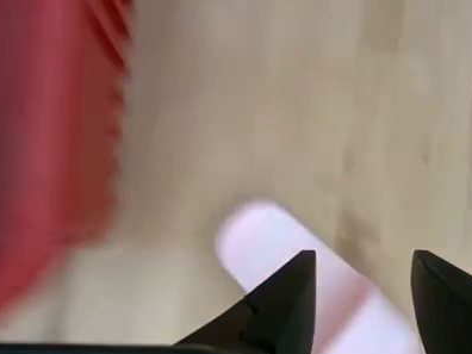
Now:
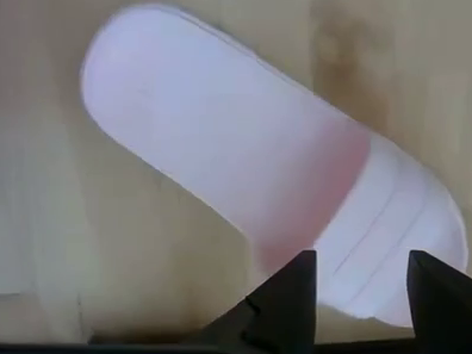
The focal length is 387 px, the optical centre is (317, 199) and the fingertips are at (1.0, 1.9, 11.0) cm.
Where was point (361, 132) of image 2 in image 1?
[361, 277]
